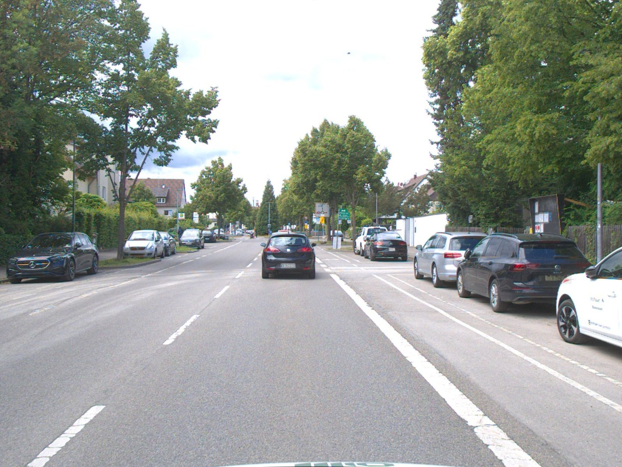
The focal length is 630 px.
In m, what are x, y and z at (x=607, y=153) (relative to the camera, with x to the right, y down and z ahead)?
(7.13, -1.84, 15.07)

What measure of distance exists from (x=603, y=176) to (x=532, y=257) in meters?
8.51

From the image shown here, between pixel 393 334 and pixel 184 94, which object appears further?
pixel 184 94

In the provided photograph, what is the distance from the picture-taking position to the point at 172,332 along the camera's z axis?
374 inches

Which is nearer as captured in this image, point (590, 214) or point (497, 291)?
point (497, 291)

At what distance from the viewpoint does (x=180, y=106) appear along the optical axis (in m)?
28.7

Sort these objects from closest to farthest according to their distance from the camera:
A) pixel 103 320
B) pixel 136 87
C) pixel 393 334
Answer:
pixel 393 334, pixel 103 320, pixel 136 87

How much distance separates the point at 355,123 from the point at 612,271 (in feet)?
125

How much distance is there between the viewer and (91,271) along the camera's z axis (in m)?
22.7

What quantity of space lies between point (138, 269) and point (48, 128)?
10627mm

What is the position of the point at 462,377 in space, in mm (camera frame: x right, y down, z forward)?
(1624, 1465, 6721)

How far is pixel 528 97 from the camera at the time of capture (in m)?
19.6

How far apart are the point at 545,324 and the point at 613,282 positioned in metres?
2.97

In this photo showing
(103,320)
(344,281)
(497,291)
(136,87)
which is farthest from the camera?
(136,87)

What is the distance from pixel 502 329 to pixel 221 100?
21672 mm

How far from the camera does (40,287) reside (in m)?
18.1

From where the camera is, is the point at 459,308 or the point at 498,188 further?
the point at 498,188

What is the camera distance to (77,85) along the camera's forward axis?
27.8 meters

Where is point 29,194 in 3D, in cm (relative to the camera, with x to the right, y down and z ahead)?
(-1329, -176, 2967)

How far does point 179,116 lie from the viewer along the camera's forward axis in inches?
1133

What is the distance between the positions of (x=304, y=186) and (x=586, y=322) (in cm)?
5562

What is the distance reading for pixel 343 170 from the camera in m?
44.7

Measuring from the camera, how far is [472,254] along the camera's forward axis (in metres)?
14.2
